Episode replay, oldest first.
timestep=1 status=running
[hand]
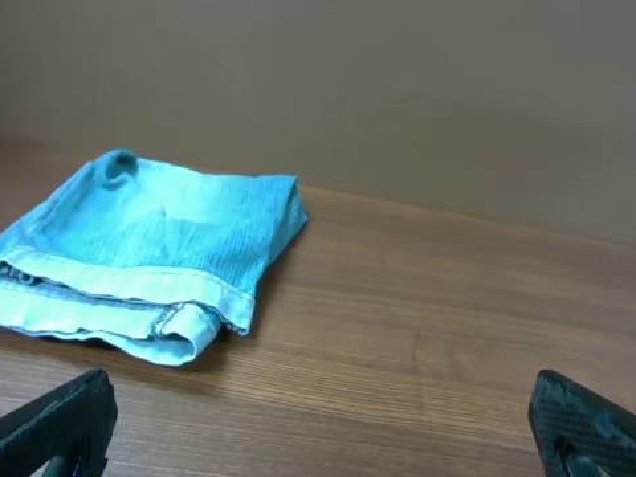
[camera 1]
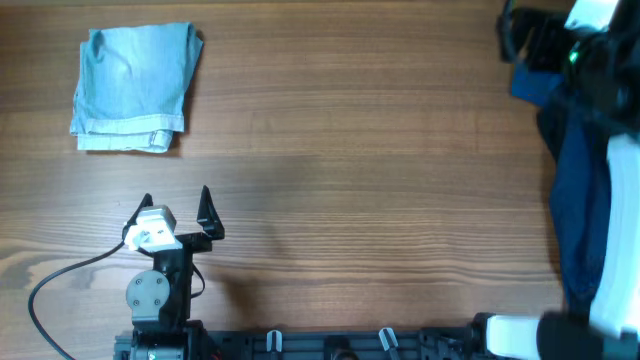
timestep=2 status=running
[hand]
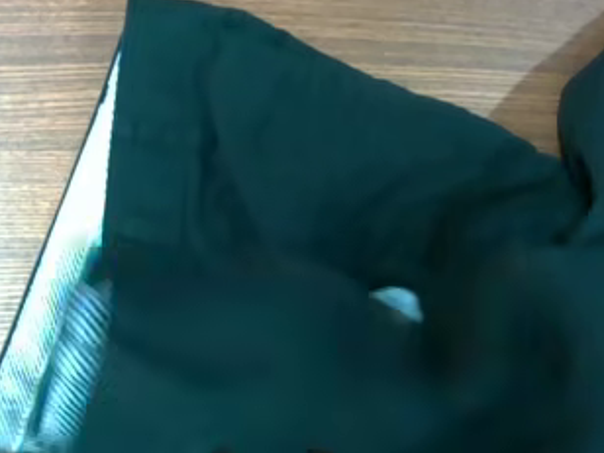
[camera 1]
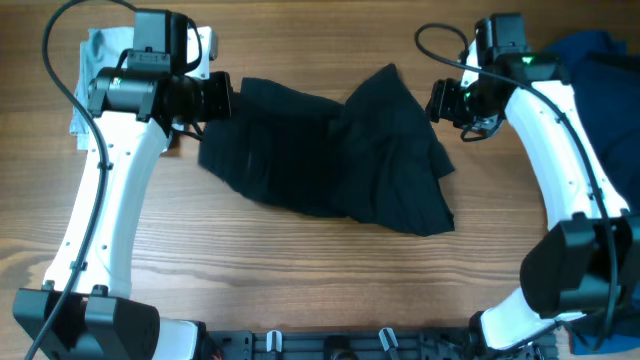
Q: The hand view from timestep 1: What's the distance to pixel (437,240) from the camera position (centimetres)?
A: 53.6 cm
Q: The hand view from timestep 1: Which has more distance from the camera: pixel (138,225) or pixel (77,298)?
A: pixel (138,225)
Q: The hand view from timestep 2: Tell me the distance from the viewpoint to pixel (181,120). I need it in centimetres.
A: 31.0 cm
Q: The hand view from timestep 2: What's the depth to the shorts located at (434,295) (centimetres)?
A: 34.1 cm
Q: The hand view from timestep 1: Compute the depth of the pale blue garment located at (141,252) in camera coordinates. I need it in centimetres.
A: 36.1 cm
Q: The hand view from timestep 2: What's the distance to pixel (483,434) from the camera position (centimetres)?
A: 32.6 cm
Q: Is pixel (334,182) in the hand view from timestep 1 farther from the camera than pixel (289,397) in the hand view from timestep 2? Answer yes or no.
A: yes
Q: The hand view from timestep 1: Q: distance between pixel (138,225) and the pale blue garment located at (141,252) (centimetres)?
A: 4.6 cm
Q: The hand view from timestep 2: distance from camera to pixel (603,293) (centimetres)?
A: 34.2 cm
